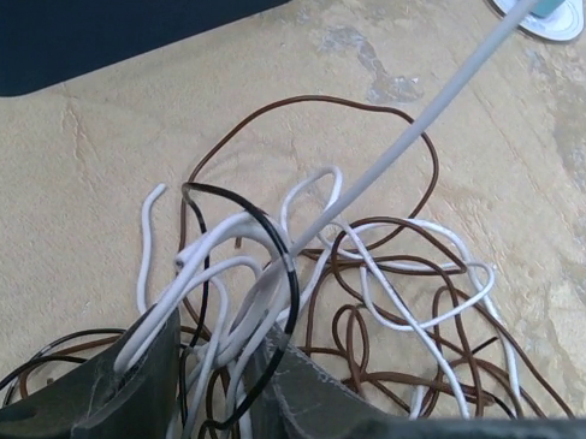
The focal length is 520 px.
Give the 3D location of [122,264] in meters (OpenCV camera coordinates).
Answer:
(-0.059, 0.015, 0.173)

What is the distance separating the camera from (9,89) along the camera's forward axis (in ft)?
0.614

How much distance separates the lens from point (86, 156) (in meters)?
0.189

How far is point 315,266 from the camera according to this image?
19.8cm

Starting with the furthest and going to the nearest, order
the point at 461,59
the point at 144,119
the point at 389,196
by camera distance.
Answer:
the point at 461,59 → the point at 389,196 → the point at 144,119

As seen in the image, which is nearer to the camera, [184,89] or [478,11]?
[184,89]

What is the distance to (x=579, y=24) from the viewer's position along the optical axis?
350 millimetres

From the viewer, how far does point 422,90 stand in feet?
0.896

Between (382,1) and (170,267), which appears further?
(382,1)

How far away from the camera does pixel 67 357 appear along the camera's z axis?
0.495 ft

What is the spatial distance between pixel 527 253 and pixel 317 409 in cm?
19.3

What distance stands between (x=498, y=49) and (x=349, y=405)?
0.952 feet

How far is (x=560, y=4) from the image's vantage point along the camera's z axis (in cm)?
33.5

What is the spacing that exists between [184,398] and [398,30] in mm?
231

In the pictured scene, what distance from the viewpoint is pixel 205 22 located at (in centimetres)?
23.7

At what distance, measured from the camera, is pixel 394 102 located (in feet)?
0.857

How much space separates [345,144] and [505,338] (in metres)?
0.103

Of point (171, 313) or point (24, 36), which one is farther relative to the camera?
point (24, 36)

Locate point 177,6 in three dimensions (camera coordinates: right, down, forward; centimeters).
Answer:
(-4.9, -9.0, 21.5)

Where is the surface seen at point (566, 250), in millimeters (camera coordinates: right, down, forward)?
(123, 14, 249)

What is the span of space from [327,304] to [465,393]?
0.191ft

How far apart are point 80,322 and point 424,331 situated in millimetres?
124

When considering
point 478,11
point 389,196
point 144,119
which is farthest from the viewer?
point 478,11
